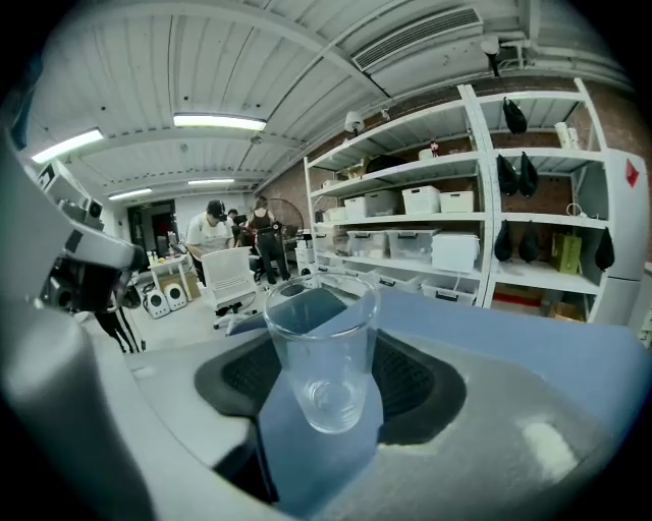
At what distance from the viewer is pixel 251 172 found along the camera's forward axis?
12.648ft

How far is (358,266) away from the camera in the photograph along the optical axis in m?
1.764

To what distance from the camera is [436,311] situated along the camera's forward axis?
305 millimetres

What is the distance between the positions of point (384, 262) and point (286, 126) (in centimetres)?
276.8

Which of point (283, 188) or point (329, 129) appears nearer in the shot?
point (329, 129)

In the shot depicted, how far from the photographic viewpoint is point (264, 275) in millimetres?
3058

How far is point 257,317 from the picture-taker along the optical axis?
1.042 ft

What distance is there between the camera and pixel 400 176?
1.301 metres

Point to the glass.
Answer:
[321, 341]

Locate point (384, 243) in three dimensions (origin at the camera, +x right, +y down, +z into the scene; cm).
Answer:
(53.4, -12.0, 140.3)

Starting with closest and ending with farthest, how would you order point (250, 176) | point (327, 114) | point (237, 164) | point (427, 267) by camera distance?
point (427, 267), point (327, 114), point (237, 164), point (250, 176)

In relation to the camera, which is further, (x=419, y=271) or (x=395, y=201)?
(x=395, y=201)

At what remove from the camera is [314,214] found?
2.105 metres

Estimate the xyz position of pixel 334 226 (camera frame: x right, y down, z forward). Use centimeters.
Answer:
(8.2, -35.6, 180.8)

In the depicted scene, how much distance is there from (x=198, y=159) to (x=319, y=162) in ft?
9.466

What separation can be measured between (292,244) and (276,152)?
7.374 ft

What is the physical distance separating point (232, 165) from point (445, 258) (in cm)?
460.8

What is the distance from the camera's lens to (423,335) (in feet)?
0.810
